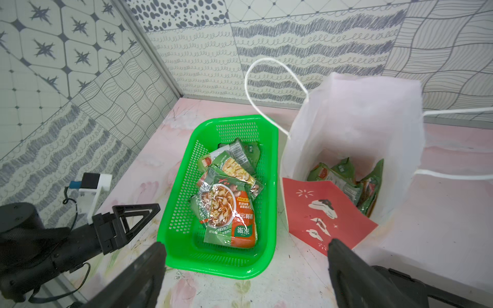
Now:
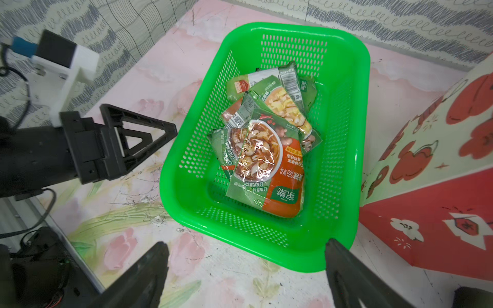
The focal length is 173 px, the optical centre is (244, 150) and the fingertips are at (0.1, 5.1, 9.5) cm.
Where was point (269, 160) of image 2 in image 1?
[229, 209]
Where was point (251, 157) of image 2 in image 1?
[217, 209]
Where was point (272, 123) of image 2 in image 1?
[227, 183]
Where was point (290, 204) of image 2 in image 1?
[248, 237]
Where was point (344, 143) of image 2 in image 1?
[275, 184]
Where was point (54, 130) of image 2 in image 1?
[89, 226]
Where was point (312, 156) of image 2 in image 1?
[261, 199]
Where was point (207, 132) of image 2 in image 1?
[187, 199]
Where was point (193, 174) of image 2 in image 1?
[180, 231]
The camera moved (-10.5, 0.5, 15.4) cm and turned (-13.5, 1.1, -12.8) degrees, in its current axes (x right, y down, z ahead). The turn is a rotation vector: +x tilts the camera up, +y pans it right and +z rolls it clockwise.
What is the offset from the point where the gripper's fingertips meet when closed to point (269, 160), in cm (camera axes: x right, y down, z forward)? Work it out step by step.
In image 1: (229, 209)
Lens distortion: small
Corrected for the turn = (229, 209) rotated by (13.5, -1.1, 12.8) degrees = (219, 162)
Shift in x = 219 - 269 = -50 px
Pixels from centre = 219 - 244 = -25 px
Depth = (focal length * move right - pixels from centre * move ahead) / shift = (173 * (-10.5) - (-25) * 15.4) / (-50) = (-1816.5 - (-385)) / (-50) = -1431.5 / (-50) = 28.6 cm
Right of the camera ~ 4.3 cm
Down from the camera ~ 1.6 cm
Offset = (right, down, depth) - fingertips = (4.3, 1.6, 28.6) - (0.1, 5.1, 9.5) = (4.2, -3.5, 19.1) cm
Between the fingers? no
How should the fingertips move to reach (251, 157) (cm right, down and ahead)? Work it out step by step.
In image 1: (217, 209)
Lens distortion: small
Corrected for the turn = (217, 209) rotated by (13.5, -1.1, 12.8) degrees = (207, 159)
Shift in x = 207 - 251 = -44 px
Pixels from centre = 207 - 244 = -37 px
Depth = (focal length * move right - pixels from centre * move ahead) / shift = (173 * (-10.5) - (-37) * 15.4) / (-44) = (-1816.5 - (-569.8)) / (-44) = -1246.7 / (-44) = 28.3 cm
Right of the camera ~ 1.2 cm
Down from the camera ~ 1.0 cm
Offset = (right, down, depth) - fingertips = (1.2, 1.0, 28.3) - (0.1, 5.1, 9.5) = (1.1, -4.1, 18.8) cm
Between the fingers? no
